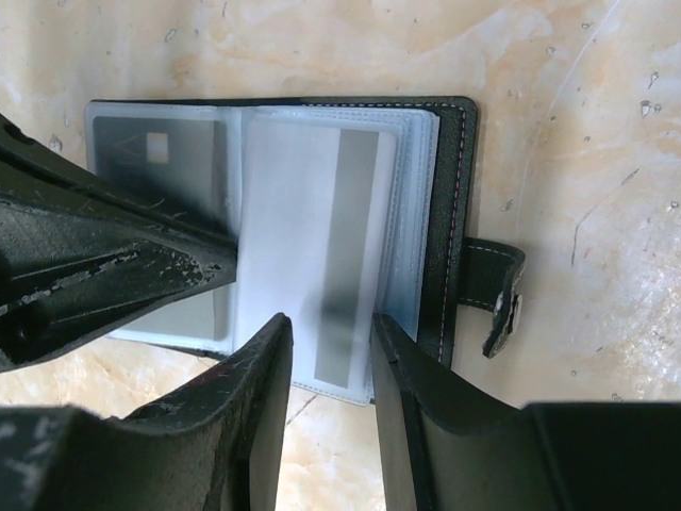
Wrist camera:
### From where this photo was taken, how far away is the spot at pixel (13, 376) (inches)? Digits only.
10

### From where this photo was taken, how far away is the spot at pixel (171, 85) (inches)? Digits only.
7

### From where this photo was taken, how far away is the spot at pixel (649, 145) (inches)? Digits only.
5

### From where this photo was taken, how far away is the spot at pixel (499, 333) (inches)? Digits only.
5

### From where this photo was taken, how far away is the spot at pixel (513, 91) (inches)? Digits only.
5

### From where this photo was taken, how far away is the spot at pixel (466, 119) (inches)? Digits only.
5

